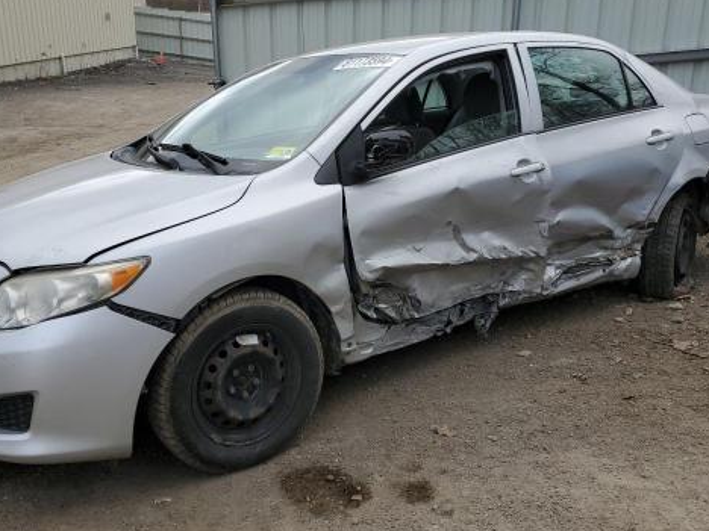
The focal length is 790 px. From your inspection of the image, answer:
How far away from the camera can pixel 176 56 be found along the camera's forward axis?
26863 mm

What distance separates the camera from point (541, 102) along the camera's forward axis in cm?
423

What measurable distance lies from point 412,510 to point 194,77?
20332 mm

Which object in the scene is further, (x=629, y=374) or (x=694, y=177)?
(x=694, y=177)

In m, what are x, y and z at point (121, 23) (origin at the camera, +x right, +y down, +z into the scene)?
(-7.47, -7.79, 24.88)

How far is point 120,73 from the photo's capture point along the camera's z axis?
22.6 meters

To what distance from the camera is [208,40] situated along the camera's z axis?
84.2ft

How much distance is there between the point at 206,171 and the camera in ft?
11.3

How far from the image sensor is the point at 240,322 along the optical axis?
3.06 meters

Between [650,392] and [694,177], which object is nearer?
[650,392]

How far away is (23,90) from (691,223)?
16585 millimetres

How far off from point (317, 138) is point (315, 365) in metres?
0.99

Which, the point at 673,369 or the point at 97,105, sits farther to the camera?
the point at 97,105

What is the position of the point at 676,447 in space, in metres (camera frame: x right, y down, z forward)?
(1.35, 0.76, 3.41)

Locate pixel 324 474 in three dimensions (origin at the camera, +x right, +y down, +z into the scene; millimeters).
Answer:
(-121, 847, 3207)

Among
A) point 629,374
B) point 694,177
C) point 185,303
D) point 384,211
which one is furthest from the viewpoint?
point 694,177

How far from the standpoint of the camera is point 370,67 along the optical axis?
3844 mm

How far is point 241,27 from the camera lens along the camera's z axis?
30.8ft

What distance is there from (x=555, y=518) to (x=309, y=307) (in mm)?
1278

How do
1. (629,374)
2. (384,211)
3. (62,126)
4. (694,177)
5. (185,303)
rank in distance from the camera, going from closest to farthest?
1. (185,303)
2. (384,211)
3. (629,374)
4. (694,177)
5. (62,126)

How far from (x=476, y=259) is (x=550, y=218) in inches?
21.8

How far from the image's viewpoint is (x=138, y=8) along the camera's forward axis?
26.9 metres

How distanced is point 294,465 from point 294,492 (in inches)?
7.7
